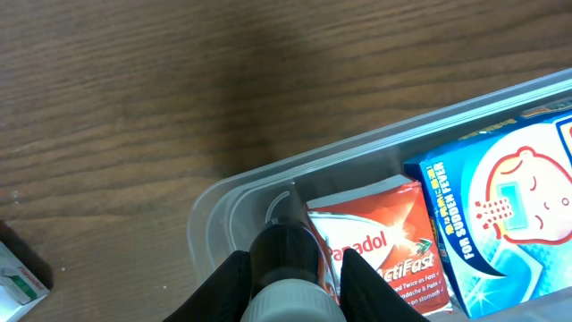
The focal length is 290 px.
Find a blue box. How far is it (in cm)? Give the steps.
Pixel: (495, 177)
Opposite edges: (485, 128), (551, 292)
Size in pixels = sqrt((551 - 485)^2 + (292 - 128)^2) = 177 px
Real size: about 10.4 cm
Depth = focal length * real size / size in pixels = 290 * 10.4 / 177 = 17.0 cm
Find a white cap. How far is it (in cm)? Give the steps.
Pixel: (292, 300)
Opposite edges: (251, 300), (334, 300)
Size in pixels = 334 - 251 = 83 px
Real size: about 2.1 cm
Depth = focal length * real size / size in pixels = 290 * 2.1 / 83 = 7.3 cm
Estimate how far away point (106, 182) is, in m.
0.205
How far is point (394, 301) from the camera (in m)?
0.061
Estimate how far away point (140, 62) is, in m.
0.210
